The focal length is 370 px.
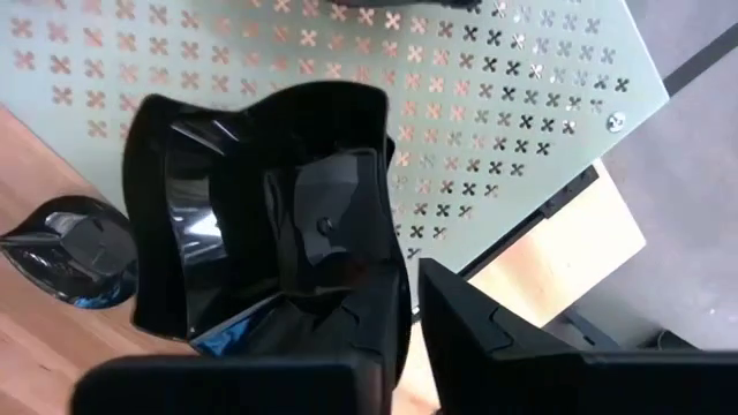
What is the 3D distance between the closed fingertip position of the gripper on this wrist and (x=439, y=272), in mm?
17

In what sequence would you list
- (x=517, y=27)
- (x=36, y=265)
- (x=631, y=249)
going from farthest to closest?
(x=631, y=249) → (x=36, y=265) → (x=517, y=27)

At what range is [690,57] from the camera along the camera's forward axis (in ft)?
4.242

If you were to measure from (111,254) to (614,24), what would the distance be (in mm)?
353

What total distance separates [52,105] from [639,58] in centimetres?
25.3

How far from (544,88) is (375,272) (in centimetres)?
13.3

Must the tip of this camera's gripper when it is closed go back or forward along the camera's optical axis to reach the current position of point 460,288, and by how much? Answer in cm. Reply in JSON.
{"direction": "back", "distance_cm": 2.7}

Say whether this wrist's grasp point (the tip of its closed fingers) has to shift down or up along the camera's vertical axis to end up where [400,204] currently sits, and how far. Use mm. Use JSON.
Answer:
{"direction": "up", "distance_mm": 20}

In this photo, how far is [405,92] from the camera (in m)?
0.163

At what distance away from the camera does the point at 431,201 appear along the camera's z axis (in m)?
0.177

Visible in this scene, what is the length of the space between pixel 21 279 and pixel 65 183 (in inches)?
3.51

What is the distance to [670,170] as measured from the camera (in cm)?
134.9

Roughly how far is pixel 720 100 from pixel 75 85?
1.817 metres

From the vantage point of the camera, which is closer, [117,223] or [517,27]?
[517,27]

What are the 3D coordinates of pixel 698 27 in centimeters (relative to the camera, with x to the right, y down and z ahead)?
(110.1, -62.0, 127.0)

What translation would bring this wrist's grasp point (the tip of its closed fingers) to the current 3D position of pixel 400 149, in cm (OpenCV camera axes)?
(0.1, -4.5, 6.0)

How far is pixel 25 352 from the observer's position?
31.2cm

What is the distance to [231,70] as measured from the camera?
5.81 inches

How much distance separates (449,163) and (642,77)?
0.104 metres

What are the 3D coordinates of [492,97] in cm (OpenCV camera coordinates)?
(5.3, -5.1, 17.0)

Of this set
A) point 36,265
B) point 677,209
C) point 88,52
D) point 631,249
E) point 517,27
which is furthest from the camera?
point 677,209

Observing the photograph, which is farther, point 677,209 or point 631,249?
point 677,209

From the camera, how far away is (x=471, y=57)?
16.4 cm

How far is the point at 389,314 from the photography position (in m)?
0.072

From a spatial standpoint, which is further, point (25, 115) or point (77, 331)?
point (77, 331)

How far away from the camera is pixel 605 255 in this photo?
0.371m

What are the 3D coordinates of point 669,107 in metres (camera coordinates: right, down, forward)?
(1.027, -0.353, 1.298)
